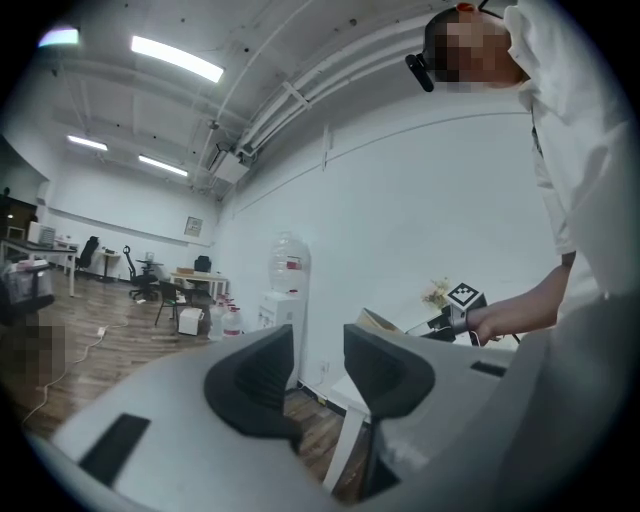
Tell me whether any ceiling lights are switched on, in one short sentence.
Yes, several ceiling lights are on.

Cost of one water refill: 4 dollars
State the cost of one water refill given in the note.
4 dollars

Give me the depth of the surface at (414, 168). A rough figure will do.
around 832 millimetres

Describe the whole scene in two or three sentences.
A fisheye view shows a large room with white walls, a wood-look floor and exposed pipes along the ceiling. A person in a white top stands at the right, holding a dark device with a black-and-white marker cube, while dark gripper jaws fill the foreground. Desks, chairs and a water dispenser stand farther back.

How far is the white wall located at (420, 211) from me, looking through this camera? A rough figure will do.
around 780 millimetres

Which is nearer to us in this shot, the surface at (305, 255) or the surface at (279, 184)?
the surface at (305, 255)

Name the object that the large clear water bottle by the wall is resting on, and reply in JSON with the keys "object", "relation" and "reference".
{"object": "large clear water bottle", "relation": "on", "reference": "white water dispenser"}

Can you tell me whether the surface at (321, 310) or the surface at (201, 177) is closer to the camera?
the surface at (321, 310)

